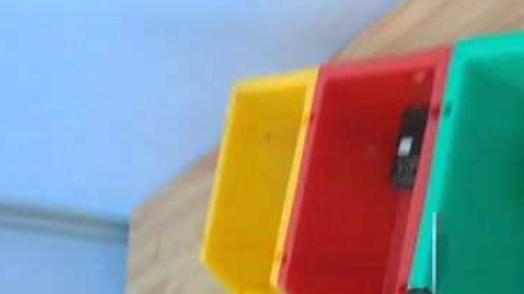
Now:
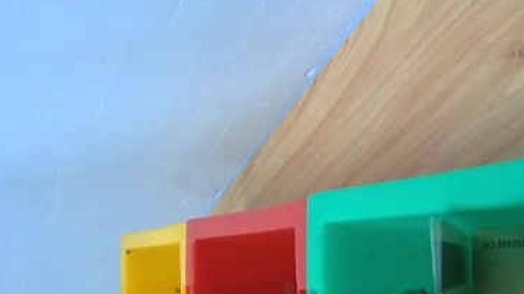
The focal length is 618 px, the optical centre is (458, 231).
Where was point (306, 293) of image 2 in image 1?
[440, 108]
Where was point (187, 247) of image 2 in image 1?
[316, 85]
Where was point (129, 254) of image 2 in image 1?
[238, 98]
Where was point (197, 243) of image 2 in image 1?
[327, 82]
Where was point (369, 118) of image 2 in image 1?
[465, 22]
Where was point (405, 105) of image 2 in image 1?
[499, 15]
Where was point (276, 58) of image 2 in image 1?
out of view
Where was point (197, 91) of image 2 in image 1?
out of view
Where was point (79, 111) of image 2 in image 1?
out of view
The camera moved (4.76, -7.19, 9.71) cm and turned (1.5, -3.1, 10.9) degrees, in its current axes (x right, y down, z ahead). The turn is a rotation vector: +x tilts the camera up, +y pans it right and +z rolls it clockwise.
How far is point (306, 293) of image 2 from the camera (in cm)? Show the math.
Match in image 1: (440, 108)
Lens distortion: small
Without the rotation = (440, 108) rotated by (-1.5, 3.1, -10.9) degrees = (452, 127)
Shift in y = 127 - 293 = -166 px
Pixels from centre = 127 - 231 = -104 px
Depth = (focal length × move down - pixels from centre × move ahead) / shift = (618 × (-7.19) - (-104) × 9.71) / (-166) = (-4443.42 - (-1009.84)) / (-166) = -3433.58 / (-166) = 20.7 cm
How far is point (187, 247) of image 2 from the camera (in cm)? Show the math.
Match in image 1: (316, 85)
Lens distortion: small
Without the rotation = (316, 85) rotated by (-1.5, 3.1, -10.9) degrees = (328, 129)
Shift in x = 328 - 187 = 141 px
Pixels from centre = 328 - 458 = -130 px
Depth = (focal length × move right - pixels from centre × move ahead) / shift = (618 × 4.76 - (-130) × 9.71) / 141 = (2941.68 - (-1262.3)) / 141 = 4203.98 / 141 = 29.8 cm
